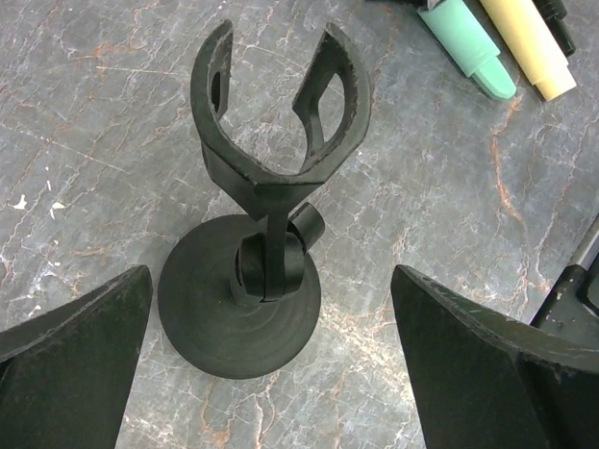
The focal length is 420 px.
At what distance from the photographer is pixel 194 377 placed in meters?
0.28

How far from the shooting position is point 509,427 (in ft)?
0.25

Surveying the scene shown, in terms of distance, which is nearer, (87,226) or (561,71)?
(87,226)

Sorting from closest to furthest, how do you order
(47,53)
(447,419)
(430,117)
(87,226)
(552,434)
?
(552,434) → (447,419) → (87,226) → (47,53) → (430,117)

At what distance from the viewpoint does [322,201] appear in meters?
0.33

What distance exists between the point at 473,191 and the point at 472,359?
29.6 cm

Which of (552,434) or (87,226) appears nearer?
(552,434)

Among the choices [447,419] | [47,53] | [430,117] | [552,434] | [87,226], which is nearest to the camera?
[552,434]

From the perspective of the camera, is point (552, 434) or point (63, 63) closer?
point (552, 434)

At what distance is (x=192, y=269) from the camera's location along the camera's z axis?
0.28 metres

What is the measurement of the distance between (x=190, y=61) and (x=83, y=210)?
14.8 cm

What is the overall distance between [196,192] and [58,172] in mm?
101

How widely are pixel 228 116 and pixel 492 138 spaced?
0.23m

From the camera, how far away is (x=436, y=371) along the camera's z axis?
110 mm

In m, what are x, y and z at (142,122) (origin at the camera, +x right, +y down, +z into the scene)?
(-0.122, -0.079, 0.316)

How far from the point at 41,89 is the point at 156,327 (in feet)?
0.66

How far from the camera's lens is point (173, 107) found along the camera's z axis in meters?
0.32

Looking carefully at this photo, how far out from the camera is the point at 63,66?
0.31m

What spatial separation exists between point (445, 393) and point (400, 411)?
223mm

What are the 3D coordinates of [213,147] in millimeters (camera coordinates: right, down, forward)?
(-17, -16, 84)

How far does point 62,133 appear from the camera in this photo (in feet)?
0.99

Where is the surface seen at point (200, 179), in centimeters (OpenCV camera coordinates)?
(-7.6, -3.5, 31.5)

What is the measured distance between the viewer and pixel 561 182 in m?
0.38
